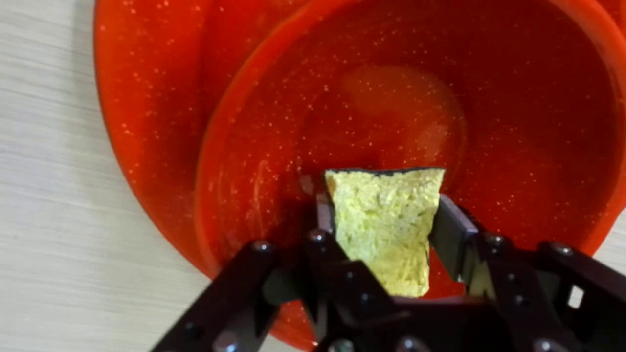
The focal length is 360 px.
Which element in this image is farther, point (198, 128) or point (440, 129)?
point (440, 129)

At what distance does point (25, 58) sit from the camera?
15.1cm

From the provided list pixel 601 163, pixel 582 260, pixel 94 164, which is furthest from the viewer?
pixel 94 164

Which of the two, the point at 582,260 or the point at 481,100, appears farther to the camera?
the point at 481,100

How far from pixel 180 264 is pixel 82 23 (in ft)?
0.415

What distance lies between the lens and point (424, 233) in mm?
154

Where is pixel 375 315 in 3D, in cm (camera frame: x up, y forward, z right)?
(-3.3, 8.4, 1.5)

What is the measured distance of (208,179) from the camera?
0.132 meters

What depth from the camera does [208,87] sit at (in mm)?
160

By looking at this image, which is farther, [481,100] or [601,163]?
[481,100]

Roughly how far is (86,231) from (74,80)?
0.256 feet

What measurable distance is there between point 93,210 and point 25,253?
4.6 centimetres

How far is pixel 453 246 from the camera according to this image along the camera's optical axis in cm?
13.9

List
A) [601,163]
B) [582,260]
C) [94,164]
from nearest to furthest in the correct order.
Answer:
[582,260] → [601,163] → [94,164]

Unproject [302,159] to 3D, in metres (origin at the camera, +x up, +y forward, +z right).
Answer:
(0.008, 0.181, -0.005)

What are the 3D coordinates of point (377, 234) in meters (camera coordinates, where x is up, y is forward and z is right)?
(-0.025, 0.153, 0.028)

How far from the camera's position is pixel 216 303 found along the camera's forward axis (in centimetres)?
9.4

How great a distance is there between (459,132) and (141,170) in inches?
6.18

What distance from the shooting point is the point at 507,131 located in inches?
6.82

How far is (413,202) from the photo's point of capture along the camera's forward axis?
0.150m

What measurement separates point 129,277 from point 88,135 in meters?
0.084

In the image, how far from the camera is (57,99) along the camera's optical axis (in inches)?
6.24

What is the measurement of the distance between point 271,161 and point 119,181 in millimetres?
77
